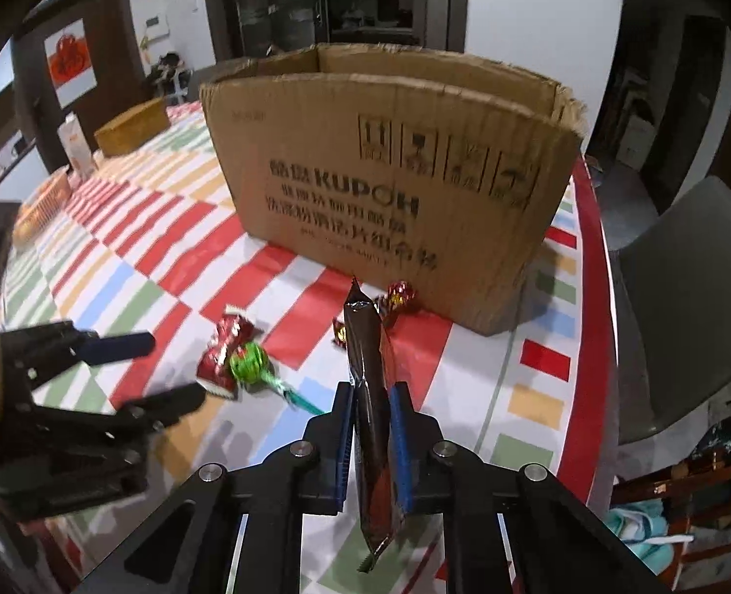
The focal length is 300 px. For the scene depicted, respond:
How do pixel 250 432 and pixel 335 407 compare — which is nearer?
pixel 335 407

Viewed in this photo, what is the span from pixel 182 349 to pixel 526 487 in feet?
0.762

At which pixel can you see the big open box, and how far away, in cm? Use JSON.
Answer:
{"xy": [392, 168], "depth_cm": 13.4}

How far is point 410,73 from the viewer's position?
0.679ft

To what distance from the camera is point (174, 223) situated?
0.984 ft

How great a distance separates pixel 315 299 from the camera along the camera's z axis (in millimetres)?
223

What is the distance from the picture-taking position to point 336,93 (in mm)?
115

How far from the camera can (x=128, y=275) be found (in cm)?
25.5

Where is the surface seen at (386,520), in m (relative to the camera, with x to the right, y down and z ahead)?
(0.007, 0.081, 0.088)

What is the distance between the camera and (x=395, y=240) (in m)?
0.173

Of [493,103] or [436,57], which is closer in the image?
[493,103]

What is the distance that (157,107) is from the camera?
1.728ft

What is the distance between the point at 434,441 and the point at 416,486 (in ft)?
0.060

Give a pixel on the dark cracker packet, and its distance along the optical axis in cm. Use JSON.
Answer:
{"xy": [370, 389], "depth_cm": 11.4}

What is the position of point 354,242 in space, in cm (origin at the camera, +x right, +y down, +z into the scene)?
(-0.7, -3.5, 19.4)

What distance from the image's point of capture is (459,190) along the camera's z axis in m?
0.124

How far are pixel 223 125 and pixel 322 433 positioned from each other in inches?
7.74

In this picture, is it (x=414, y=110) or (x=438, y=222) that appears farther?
(x=438, y=222)

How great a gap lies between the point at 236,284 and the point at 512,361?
220 millimetres
